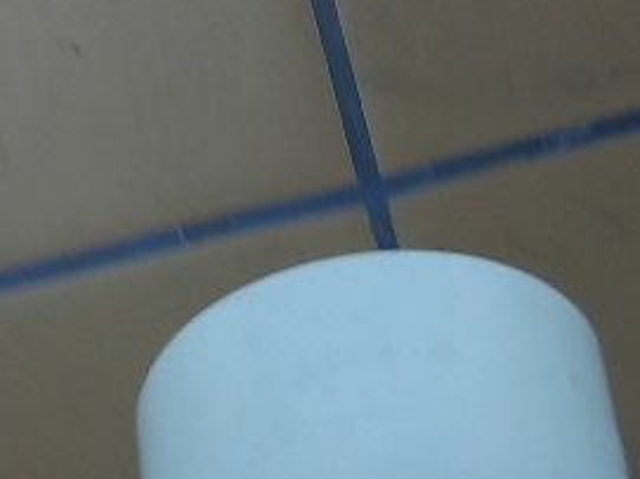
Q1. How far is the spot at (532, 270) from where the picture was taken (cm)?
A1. 47.2 cm

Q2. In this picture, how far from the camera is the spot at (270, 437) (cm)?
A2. 12.3 cm

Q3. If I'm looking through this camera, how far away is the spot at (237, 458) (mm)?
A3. 125 mm

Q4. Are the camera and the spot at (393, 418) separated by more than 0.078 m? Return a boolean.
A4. true

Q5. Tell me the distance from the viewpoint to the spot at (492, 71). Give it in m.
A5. 0.485 m

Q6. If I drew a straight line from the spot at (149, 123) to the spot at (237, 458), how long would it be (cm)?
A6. 37.3 cm

